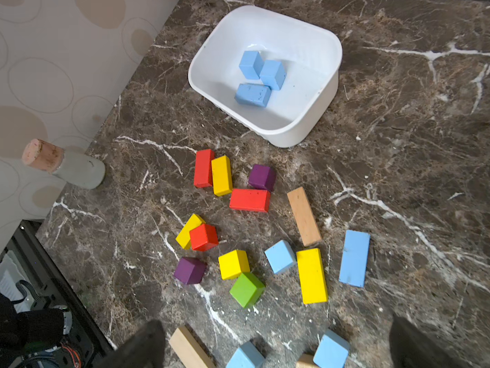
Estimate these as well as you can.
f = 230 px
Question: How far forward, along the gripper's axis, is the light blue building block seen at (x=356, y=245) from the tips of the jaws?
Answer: 16.9 cm

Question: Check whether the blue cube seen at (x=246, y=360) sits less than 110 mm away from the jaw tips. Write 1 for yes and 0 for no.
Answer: 0

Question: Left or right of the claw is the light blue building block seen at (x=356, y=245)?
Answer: Right

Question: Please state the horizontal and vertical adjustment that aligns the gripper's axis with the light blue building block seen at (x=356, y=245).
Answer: Right by 9.7 cm / down by 8.5 cm

